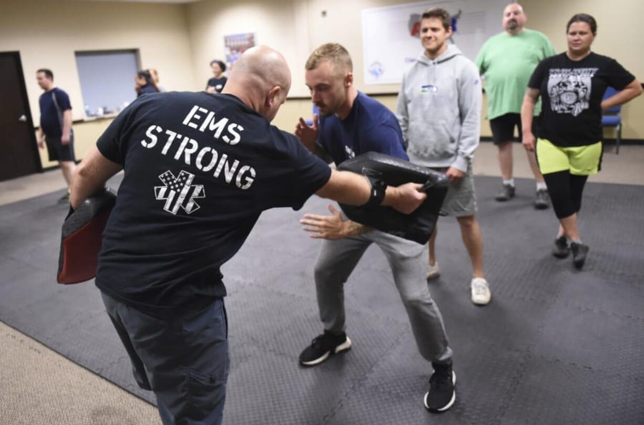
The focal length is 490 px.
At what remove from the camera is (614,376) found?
203 cm

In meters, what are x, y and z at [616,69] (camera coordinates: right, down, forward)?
(1.69, -0.82, 2.79)

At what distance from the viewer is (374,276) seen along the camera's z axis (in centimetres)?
317

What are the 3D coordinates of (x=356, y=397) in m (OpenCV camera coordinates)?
(0.14, 0.78, 2.04)

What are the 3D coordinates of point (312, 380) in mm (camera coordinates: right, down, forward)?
(-41, 747, 2162)

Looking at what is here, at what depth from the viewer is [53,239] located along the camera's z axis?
436 centimetres

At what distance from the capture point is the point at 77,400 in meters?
2.14

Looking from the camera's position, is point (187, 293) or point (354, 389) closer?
point (187, 293)

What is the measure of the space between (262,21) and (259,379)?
26.2 feet

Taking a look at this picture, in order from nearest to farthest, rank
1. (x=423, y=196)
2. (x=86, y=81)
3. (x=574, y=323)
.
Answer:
(x=423, y=196) < (x=574, y=323) < (x=86, y=81)

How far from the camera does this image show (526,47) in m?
4.27

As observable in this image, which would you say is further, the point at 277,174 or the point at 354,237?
the point at 354,237

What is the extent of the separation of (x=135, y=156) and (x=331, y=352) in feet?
4.80

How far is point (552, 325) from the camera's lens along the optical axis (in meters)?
2.44

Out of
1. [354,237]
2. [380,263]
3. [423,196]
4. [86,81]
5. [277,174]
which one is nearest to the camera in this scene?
[277,174]

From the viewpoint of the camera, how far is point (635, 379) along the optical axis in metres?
2.01

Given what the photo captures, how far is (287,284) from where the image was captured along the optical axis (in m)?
3.15

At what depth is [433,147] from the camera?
264cm

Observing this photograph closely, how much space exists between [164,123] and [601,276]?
2748mm

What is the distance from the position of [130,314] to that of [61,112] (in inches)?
194

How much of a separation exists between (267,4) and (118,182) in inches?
173

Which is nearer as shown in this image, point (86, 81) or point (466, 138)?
point (466, 138)

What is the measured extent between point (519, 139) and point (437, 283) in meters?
4.69
